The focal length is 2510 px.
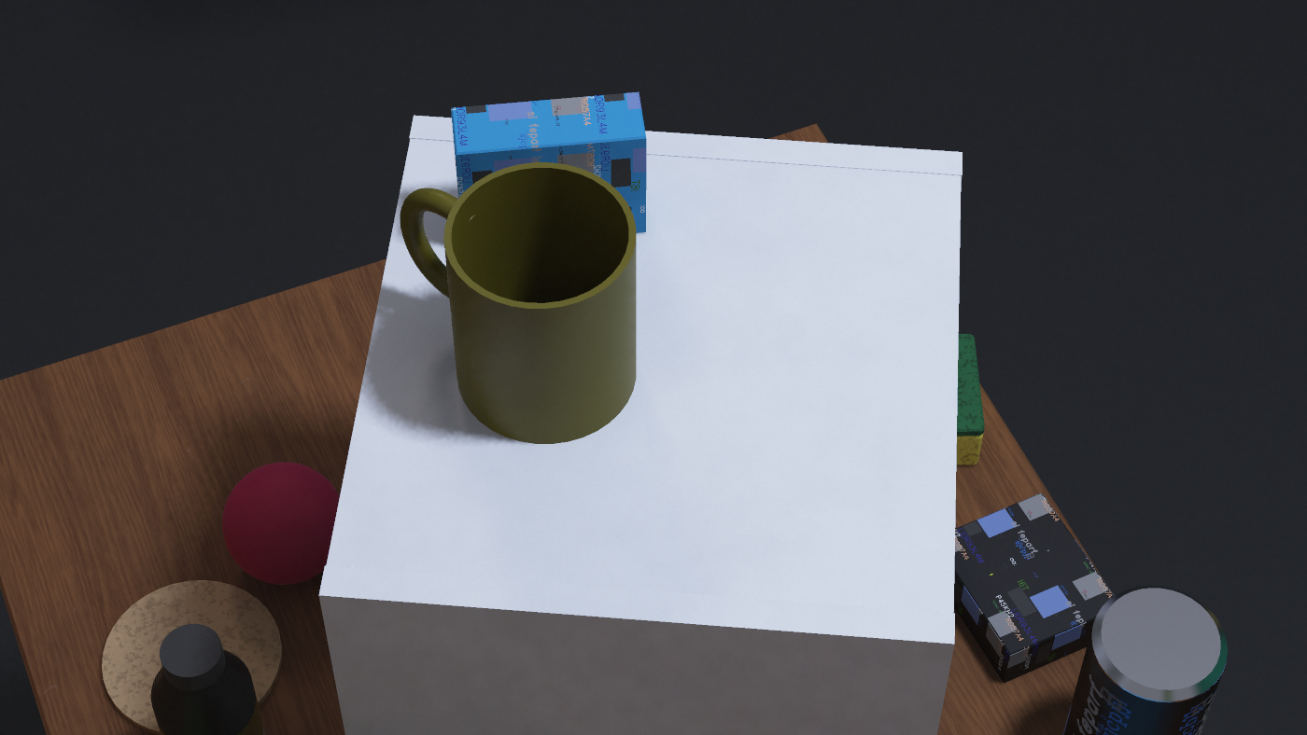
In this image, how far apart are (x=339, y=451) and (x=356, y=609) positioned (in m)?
0.410

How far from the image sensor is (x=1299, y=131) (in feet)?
8.167

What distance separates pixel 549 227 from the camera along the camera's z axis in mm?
1081

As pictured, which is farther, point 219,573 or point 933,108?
point 933,108

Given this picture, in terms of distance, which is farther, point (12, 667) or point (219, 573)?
point (12, 667)

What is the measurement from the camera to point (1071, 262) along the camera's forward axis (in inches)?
93.93

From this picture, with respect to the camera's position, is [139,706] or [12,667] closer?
[139,706]

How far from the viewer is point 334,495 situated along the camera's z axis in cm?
136.3

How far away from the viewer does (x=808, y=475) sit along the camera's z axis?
1.070 m

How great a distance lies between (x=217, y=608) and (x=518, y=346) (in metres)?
0.415

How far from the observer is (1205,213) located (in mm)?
2424

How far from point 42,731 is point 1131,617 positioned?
3.723ft

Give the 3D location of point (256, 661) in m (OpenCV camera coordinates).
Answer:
(-0.213, 0.158, 1.351)

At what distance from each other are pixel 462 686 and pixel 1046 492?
0.465 metres

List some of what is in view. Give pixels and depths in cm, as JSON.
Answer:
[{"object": "mug", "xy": [536, 259], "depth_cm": 109.8}, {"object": "bottle", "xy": [203, 687], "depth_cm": 121.4}]

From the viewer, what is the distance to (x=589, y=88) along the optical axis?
2.521 meters

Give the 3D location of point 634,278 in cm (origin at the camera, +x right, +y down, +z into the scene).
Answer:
(-0.8, -3.7, 104.0)

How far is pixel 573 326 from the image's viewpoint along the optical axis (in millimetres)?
1018
